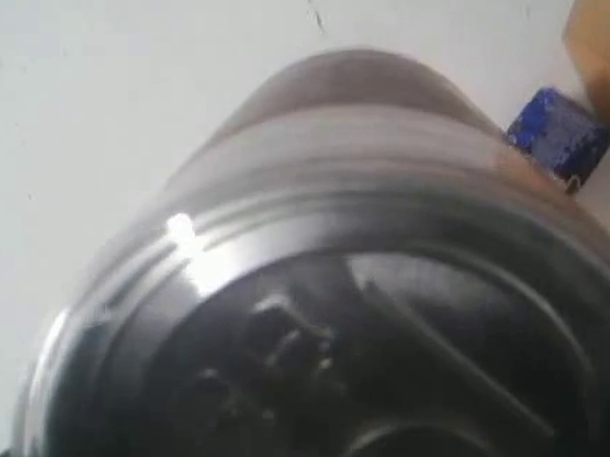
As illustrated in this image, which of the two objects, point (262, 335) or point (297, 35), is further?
point (297, 35)

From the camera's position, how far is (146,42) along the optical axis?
465mm

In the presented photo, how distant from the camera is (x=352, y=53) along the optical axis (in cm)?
43.0

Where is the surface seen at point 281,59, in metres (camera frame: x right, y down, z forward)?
(-0.015, -0.108, 0.443)

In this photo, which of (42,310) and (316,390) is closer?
(316,390)

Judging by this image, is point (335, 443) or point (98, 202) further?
point (98, 202)

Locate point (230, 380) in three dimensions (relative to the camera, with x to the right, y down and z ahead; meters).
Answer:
(-0.008, 0.016, 0.071)

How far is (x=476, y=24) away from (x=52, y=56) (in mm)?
280

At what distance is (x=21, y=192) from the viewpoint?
1.562 ft

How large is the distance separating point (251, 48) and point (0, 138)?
18.2 centimetres

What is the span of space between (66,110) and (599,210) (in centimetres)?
34.6

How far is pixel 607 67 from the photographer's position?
357 millimetres

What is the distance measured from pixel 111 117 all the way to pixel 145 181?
0.164ft

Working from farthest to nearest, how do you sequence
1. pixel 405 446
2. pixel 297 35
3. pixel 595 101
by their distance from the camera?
pixel 297 35 > pixel 595 101 > pixel 405 446

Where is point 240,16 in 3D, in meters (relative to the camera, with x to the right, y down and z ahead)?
(-0.041, -0.137, 0.451)

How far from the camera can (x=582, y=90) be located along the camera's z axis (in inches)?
15.68

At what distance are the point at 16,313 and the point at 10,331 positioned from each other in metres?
0.012

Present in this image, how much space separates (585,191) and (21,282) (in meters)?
0.361

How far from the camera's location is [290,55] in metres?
0.441

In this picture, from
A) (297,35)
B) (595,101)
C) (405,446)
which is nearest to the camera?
(405,446)

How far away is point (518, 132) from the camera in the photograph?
0.359 metres

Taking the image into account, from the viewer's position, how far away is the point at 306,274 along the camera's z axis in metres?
0.071

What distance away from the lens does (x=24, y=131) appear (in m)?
0.479
